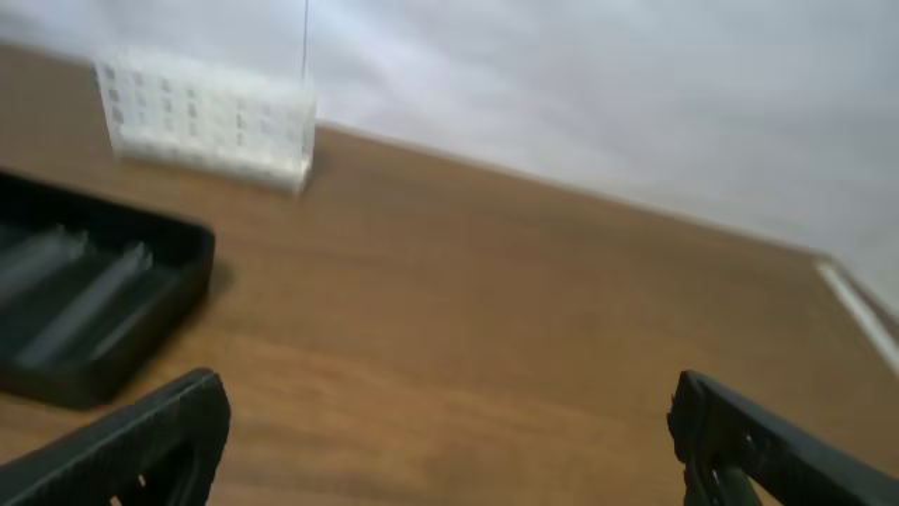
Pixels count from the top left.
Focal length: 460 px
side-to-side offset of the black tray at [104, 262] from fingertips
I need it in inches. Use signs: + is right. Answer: -9.5
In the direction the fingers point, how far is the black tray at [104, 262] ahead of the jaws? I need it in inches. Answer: 6.6
